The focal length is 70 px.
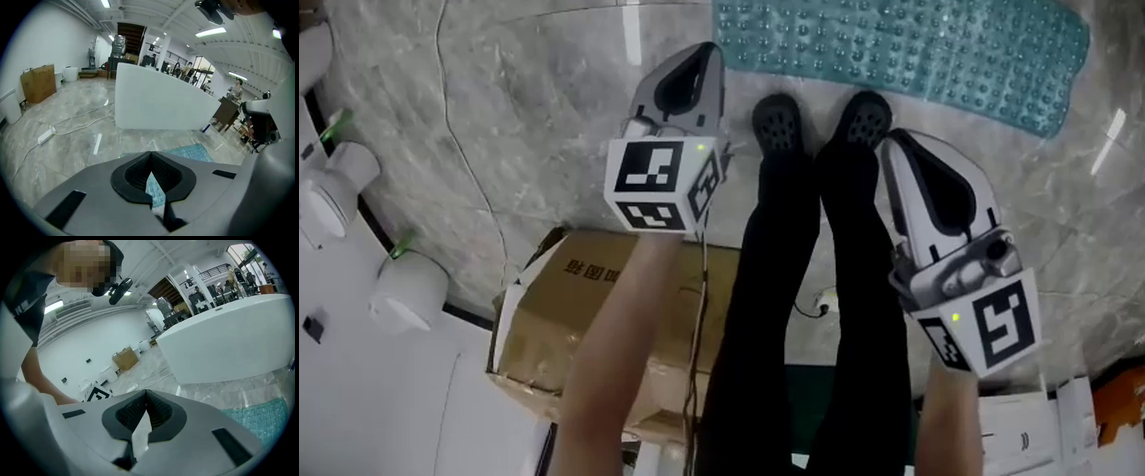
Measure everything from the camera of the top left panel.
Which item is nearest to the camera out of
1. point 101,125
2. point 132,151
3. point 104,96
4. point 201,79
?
point 132,151

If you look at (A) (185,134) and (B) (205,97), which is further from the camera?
(A) (185,134)

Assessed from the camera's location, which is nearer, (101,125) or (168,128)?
(101,125)

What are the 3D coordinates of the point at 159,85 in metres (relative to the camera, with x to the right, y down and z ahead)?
(0.080, -0.241, 0.497)

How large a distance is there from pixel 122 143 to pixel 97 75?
344.9 cm

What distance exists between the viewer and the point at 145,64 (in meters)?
2.717

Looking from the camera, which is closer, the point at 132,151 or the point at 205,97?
the point at 132,151

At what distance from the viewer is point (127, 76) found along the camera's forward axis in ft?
1.362

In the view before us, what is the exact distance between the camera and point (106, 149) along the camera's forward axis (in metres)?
0.466

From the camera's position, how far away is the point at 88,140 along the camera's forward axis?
18.01 inches

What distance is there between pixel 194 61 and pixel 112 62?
30.836 ft

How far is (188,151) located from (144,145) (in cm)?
48.4

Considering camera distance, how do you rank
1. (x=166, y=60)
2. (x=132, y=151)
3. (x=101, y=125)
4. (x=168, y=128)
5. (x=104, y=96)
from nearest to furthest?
(x=132, y=151) → (x=101, y=125) → (x=168, y=128) → (x=104, y=96) → (x=166, y=60)

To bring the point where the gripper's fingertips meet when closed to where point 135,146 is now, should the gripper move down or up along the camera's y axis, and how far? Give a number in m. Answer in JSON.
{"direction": "down", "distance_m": 0.191}

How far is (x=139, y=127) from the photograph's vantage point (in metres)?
0.725

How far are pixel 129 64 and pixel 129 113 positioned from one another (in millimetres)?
380

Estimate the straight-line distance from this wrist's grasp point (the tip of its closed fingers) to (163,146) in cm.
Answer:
59.1

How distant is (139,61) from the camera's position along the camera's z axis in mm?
2678

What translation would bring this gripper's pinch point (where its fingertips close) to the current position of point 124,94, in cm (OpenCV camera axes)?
(-19.3, -23.0, 37.9)

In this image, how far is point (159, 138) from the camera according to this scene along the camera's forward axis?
0.708 meters

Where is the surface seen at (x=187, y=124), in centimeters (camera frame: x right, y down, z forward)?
(53.4, 8.8, 88.8)

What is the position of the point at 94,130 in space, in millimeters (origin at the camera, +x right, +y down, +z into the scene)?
(-517, 117, 556)

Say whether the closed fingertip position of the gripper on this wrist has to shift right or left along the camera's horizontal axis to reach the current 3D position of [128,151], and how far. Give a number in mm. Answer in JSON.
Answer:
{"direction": "left", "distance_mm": 173}

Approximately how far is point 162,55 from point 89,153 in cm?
376.4

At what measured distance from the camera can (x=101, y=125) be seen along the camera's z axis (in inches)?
24.87

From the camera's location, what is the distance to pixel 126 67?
38.1 cm

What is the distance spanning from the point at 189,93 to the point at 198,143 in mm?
669
